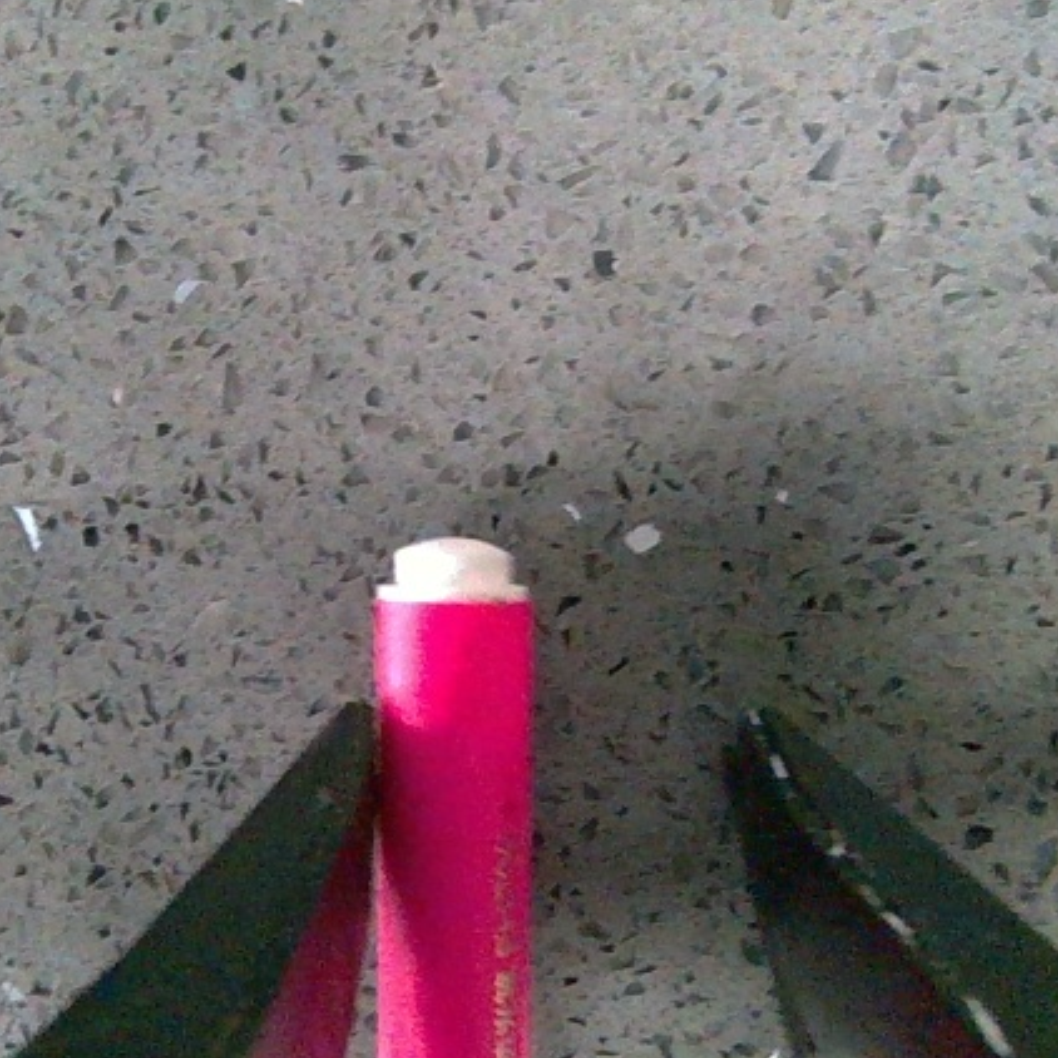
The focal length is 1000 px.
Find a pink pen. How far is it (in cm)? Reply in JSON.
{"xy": [452, 670], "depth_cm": 9.1}
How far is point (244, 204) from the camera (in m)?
0.11
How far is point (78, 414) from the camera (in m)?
0.12
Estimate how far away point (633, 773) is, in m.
0.10
